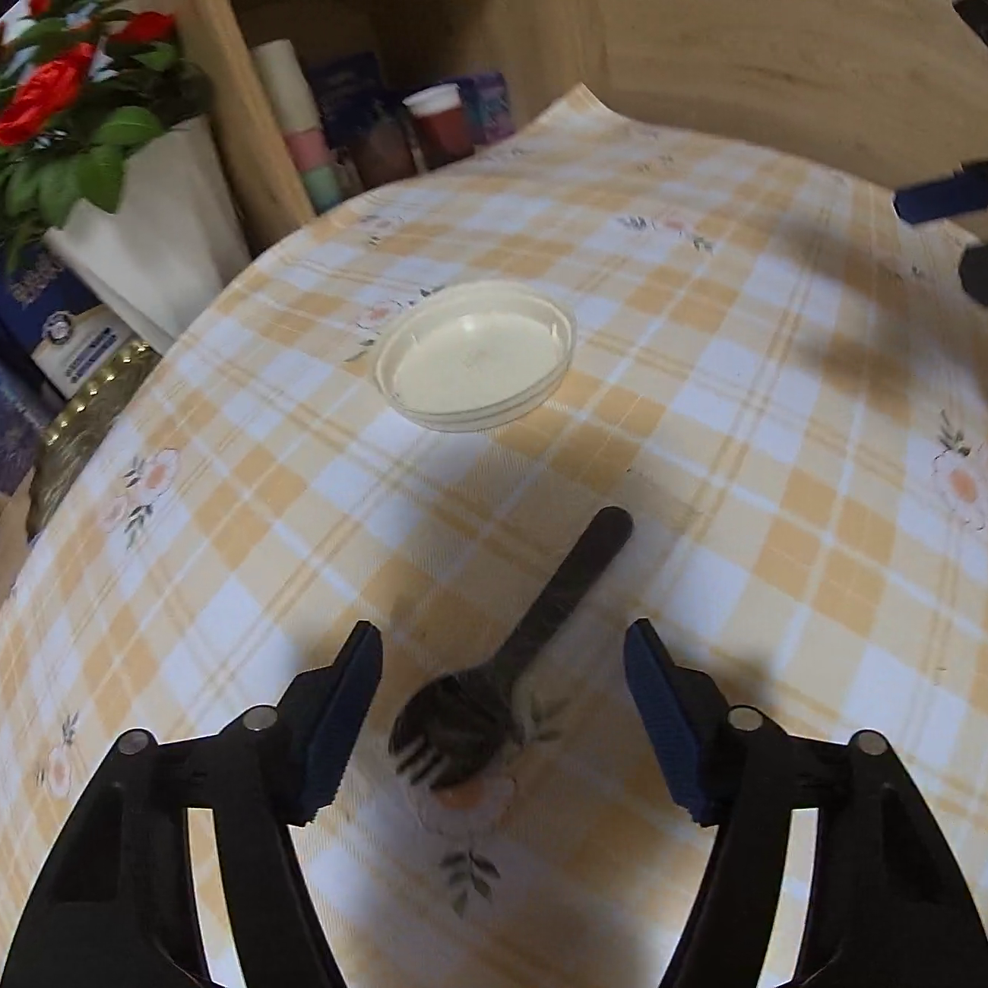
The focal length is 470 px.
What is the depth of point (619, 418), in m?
0.172
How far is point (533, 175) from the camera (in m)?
0.336
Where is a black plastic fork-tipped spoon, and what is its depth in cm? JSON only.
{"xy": [457, 722], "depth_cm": 12.3}
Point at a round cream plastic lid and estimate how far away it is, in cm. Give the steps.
Position in the image: (474, 351)
Opposite edges: (374, 365), (573, 343)
Size in the image = sqrt((573 - 374)^2 + (365 - 343)^2) = 200 px
True size: about 9.0 cm
Distance from the camera = focal length * true size / size in the image = 470 * 9.0 / 200 = 21.1 cm
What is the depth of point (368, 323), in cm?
24.1
